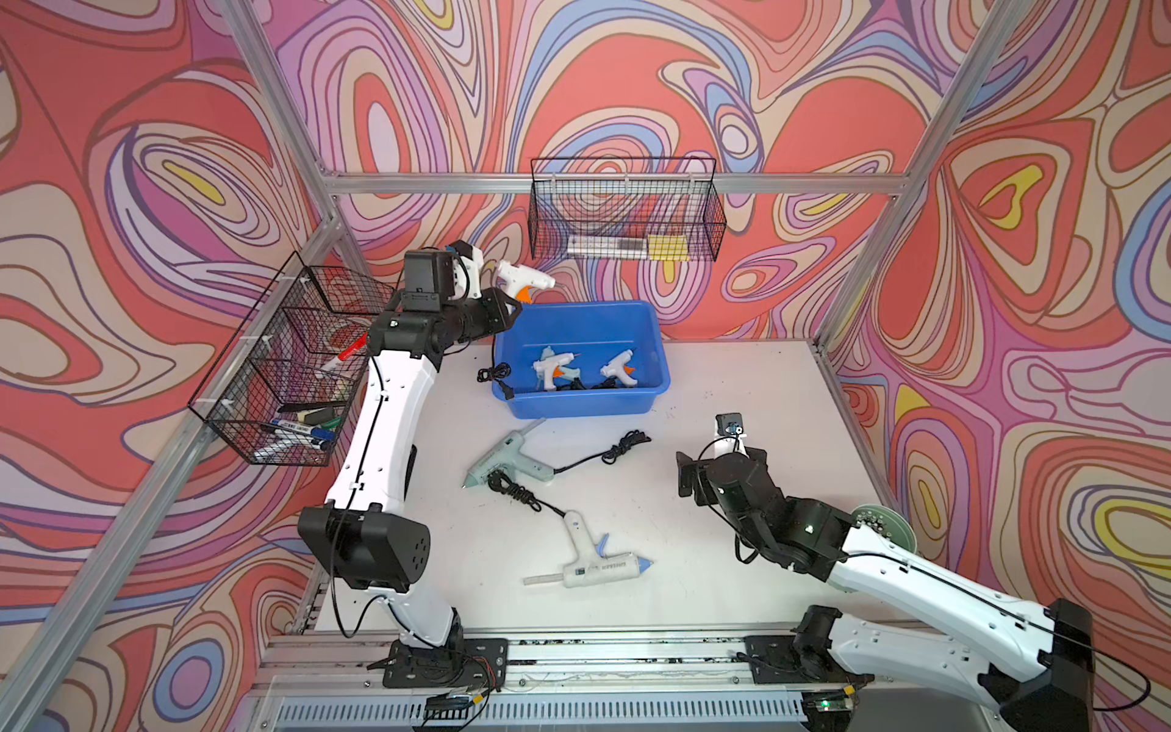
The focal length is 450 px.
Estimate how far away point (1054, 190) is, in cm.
64.2
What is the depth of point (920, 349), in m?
0.904
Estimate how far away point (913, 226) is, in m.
0.931
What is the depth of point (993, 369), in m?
0.741
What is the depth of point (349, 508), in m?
0.437
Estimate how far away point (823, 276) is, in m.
1.118
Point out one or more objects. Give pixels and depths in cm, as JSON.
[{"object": "clear box in basket", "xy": [613, 246], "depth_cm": 83.7}, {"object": "large mint glue gun", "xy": [510, 453], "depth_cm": 98.0}, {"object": "large white blue glue gun", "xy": [589, 565], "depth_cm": 81.5}]
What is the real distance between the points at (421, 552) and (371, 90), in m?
0.800
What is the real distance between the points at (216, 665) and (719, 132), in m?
1.234
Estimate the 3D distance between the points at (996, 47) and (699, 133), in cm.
47.4
